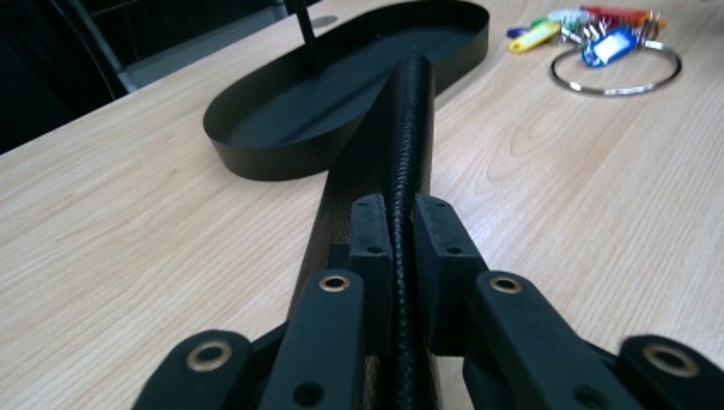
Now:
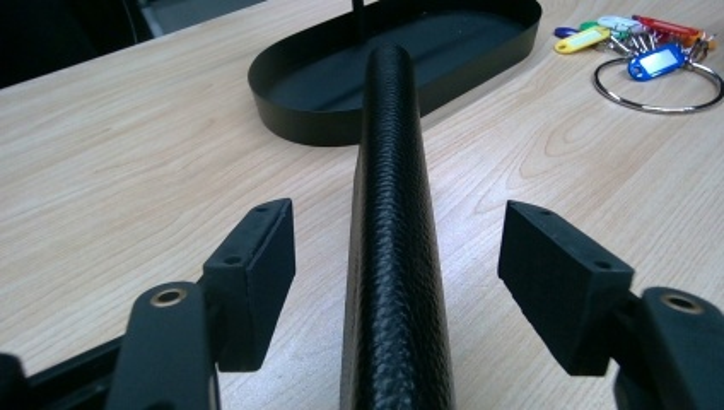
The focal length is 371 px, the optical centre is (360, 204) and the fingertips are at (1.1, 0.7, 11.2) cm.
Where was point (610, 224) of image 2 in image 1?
[586, 216]
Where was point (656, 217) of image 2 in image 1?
[633, 202]
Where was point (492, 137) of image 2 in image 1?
[456, 145]
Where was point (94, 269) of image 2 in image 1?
[51, 345]
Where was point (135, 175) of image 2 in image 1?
[96, 238]
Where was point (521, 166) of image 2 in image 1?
[488, 169]
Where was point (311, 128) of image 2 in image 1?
[274, 164]
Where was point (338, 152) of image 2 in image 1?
[302, 184]
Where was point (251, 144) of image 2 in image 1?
[214, 188]
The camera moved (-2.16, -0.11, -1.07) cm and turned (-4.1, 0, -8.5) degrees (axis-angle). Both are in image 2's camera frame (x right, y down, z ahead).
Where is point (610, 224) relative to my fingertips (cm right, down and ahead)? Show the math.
Match in image 1: (586, 216)
Lens distortion: small
Without the rotation = (586, 216) rotated by (4.1, 0, 8.5) degrees = (583, 223)
Shift in x = 583 - 610 = -27 px
Pixels from centre = 583 - 360 = 223 px
Depth = (focal length * move right - pixels from centre * move ahead) / shift = (371 * (-2.16) - 223 * (-1.07)) / (-27) = (-801.36 - (-238.61)) / (-27) = -562.75 / (-27) = 20.8 cm
Right of the camera ≈ 14.2 cm
Down from the camera ≈ 1.1 cm
Offset = (right, down, depth) - fingertips = (14.2, 1.1, 20.8) - (1.1, 0.7, 11.2) = (13.1, 0.4, 9.6) cm
If I closed now, would that point be between the fingertips? no
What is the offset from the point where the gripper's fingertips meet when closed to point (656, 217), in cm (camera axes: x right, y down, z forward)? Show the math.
Match in image 1: (633, 202)
Lens distortion: small
Without the rotation = (633, 202) rotated by (4.1, 0, 8.5) degrees = (632, 216)
Shift in x = 632 - 656 = -24 px
Pixels from centre = 632 - 360 = 272 px
Depth = (focal length * move right - pixels from centre * move ahead) / shift = (371 * (-2.16) - 272 * (-1.07)) / (-24) = (-801.36 - (-291.04)) / (-24) = -510.32 / (-24) = 21.3 cm
Right of the camera ≈ 17.2 cm
Down from the camera ≈ 0.8 cm
Offset = (right, down, depth) - fingertips = (17.2, 0.8, 21.3) - (1.1, 0.7, 11.2) = (16.1, 0.1, 10.1) cm
If I closed now, would that point be between the fingertips? no
